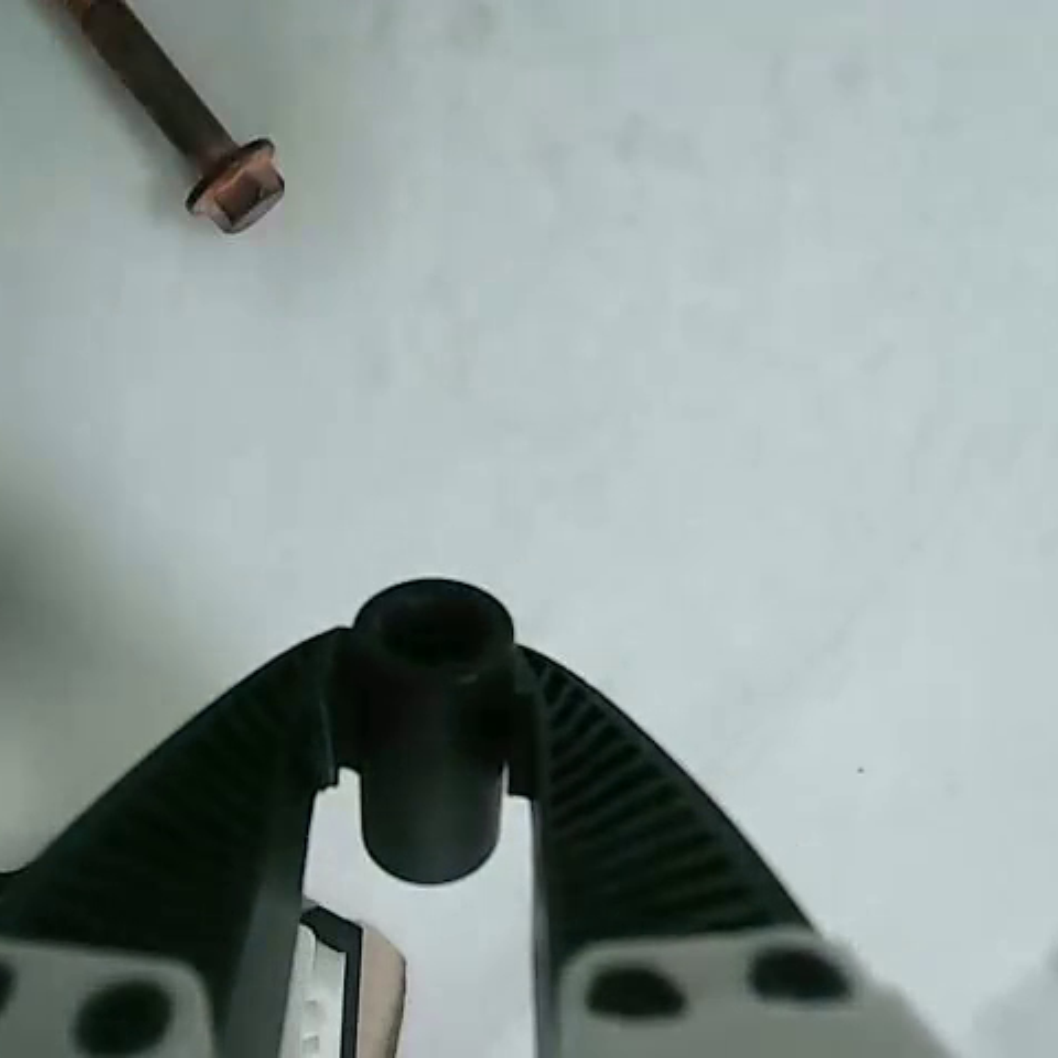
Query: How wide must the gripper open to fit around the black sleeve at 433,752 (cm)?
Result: 2.0
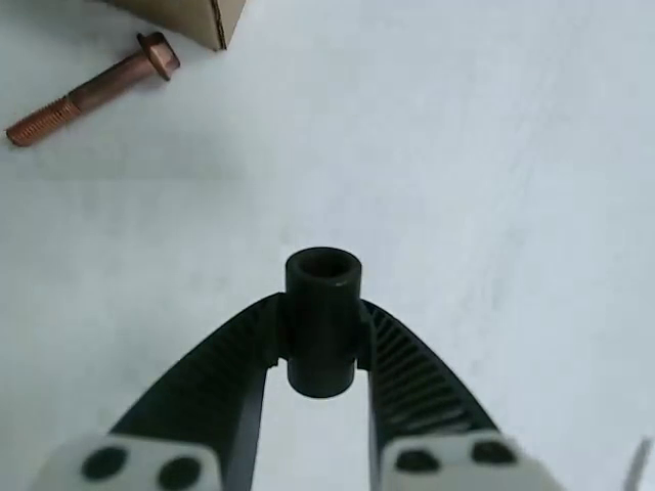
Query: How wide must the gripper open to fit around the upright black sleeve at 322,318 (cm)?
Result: 2.2
